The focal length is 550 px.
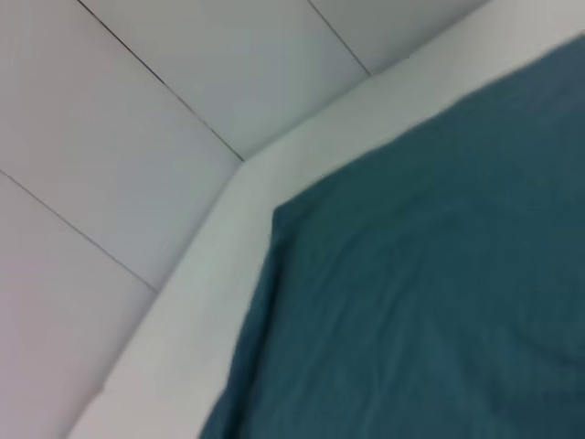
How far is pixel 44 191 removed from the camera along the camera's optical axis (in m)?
0.950

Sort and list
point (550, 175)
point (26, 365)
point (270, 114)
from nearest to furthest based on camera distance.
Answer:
1. point (550, 175)
2. point (26, 365)
3. point (270, 114)

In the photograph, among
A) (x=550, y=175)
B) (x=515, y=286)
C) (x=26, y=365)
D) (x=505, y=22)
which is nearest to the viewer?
(x=515, y=286)

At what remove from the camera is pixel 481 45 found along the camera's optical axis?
74.3 centimetres

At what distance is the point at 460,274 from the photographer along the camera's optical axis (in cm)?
44.0

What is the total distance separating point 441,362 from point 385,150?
0.387 meters

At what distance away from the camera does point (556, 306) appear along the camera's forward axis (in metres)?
0.351

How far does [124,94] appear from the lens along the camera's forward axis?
111.4cm

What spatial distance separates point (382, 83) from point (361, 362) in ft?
1.965

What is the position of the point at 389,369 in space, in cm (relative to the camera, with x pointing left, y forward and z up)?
(-7.0, 42.1, -11.1)

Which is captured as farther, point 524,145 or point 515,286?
point 524,145

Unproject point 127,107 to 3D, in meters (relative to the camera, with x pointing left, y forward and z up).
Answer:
(0.339, 1.110, 0.228)

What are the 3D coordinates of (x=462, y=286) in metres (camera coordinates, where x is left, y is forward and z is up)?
(-0.126, 0.427, -0.050)

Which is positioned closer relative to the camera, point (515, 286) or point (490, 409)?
point (490, 409)

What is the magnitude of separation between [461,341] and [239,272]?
1.497ft

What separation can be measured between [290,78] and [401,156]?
1.512ft

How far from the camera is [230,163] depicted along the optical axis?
1.253 metres

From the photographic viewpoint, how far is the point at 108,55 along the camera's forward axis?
111.1 cm

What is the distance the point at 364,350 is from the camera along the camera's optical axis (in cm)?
45.9

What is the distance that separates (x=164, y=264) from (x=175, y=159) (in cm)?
23.1

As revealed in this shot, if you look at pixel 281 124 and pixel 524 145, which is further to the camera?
pixel 281 124

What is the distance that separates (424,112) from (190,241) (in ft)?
1.913

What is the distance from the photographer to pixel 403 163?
65.6cm
